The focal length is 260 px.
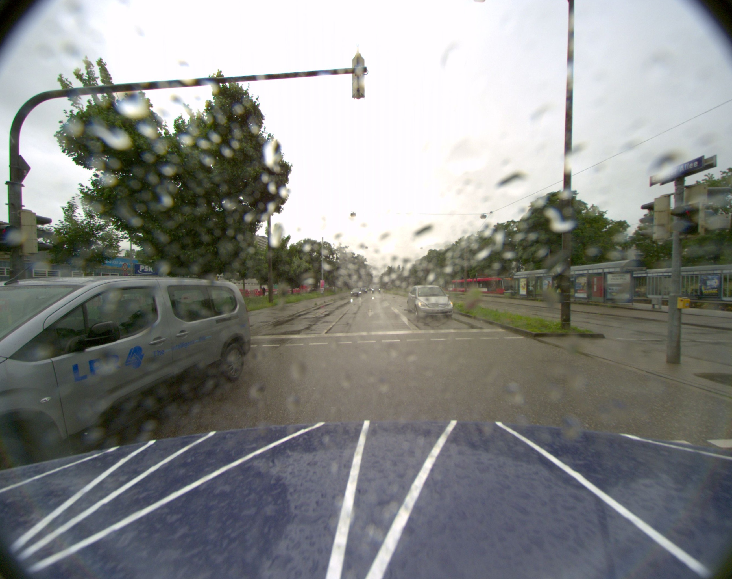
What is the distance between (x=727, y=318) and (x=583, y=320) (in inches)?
255

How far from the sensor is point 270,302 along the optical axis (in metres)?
22.4

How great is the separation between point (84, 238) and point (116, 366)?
19.5 m

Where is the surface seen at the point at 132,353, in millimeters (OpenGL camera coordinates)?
(-2440, -638, -2672)

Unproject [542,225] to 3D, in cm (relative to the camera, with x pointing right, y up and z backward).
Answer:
(3195, 1210, -4676)

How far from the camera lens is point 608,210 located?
57395 mm

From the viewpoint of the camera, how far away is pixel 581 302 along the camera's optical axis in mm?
20652

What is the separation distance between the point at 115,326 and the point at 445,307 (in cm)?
1117

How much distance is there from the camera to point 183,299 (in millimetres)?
3630

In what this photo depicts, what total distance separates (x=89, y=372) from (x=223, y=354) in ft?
6.72

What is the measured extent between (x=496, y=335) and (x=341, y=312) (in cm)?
1054

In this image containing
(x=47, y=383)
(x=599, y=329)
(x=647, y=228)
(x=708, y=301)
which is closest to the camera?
(x=47, y=383)

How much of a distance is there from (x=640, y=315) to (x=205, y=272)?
23.6 metres

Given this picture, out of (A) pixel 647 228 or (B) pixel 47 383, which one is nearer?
(B) pixel 47 383

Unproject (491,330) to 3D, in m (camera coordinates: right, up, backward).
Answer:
(4.41, -1.36, -9.12)

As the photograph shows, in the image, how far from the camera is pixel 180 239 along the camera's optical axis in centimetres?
1122

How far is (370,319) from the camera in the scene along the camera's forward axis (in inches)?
515

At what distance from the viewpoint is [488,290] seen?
4951 cm

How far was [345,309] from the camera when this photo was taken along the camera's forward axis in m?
19.6

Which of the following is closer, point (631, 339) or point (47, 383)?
point (47, 383)

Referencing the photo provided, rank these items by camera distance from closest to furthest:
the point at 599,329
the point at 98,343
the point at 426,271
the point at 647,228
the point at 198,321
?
the point at 98,343, the point at 198,321, the point at 647,228, the point at 599,329, the point at 426,271

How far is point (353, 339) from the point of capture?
8.47 metres

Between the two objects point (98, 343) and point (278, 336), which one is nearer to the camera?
point (98, 343)
